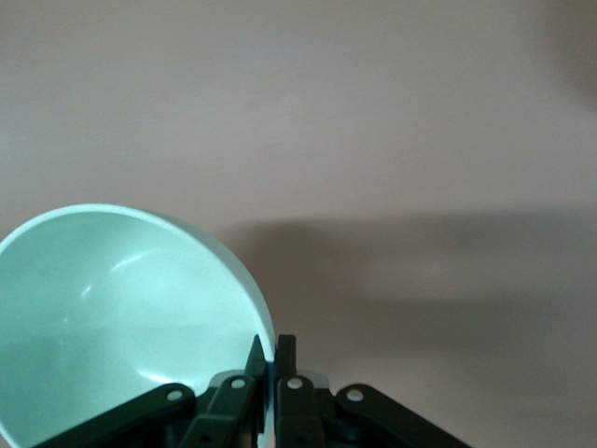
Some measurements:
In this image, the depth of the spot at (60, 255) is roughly seventeen centimetres.
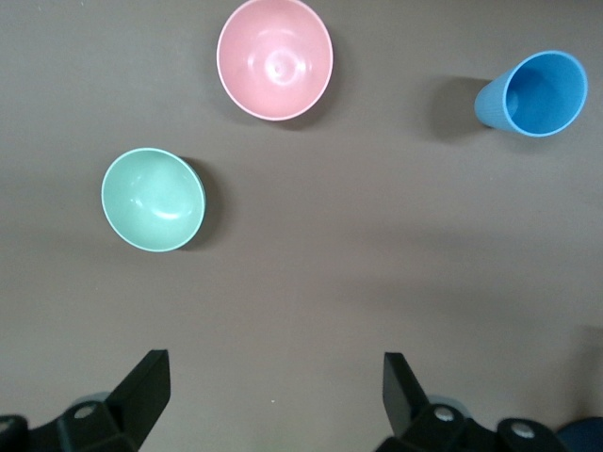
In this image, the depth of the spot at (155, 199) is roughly fifty-two centimetres.
